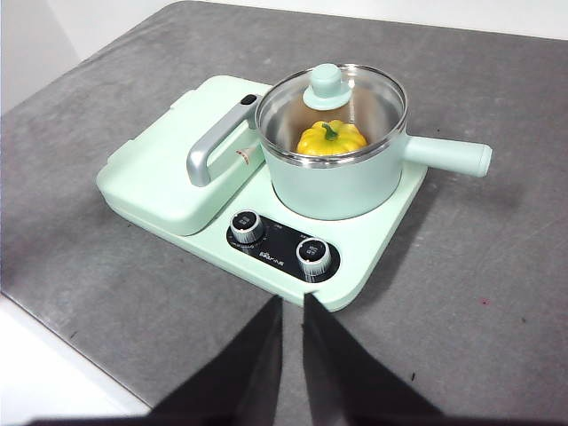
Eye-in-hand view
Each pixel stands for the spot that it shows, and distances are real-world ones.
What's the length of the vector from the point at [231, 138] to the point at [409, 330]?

~11.4 inches

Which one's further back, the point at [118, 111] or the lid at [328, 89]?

The point at [118, 111]

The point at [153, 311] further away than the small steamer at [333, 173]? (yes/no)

Yes

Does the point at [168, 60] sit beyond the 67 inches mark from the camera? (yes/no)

No

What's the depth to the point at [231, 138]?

~18.7 inches

